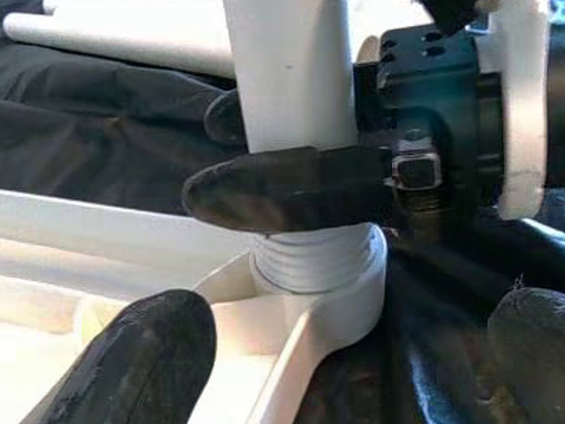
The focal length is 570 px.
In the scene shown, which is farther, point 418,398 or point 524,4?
point 418,398

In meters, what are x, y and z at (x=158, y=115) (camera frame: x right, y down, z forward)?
(-0.081, -0.063, 0.381)

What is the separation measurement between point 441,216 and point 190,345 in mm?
109

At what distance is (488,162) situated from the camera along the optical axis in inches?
6.64

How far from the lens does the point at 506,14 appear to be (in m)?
0.150

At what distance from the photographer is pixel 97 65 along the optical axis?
41.5 centimetres

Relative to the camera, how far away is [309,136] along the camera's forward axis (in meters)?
0.188

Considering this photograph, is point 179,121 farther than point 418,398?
Yes

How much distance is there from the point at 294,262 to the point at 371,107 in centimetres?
6.2

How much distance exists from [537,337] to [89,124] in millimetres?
357

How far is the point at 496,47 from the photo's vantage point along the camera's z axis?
0.161 meters

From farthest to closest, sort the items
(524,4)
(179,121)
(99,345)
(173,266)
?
(179,121), (173,266), (524,4), (99,345)

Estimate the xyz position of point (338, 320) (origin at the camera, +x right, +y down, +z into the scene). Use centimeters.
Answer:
(2.2, 4.3, 21.7)

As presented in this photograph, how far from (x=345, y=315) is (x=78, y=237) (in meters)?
0.141

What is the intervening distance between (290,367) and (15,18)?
46.4 cm

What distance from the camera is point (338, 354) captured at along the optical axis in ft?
0.743

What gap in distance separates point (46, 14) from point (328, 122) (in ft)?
1.488

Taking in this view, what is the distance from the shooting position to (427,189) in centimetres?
16.6

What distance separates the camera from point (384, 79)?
0.176 metres

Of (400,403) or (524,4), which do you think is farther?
(400,403)

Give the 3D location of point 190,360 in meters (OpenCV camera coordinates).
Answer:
(-0.014, 0.024, 0.089)

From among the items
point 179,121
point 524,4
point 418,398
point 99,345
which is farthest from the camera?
point 179,121

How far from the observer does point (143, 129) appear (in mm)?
376
